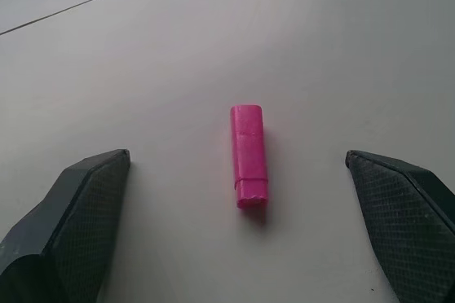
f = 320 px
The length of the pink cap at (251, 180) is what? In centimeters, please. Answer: 3 centimeters
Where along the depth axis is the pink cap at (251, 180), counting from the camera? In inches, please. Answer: 4 inches
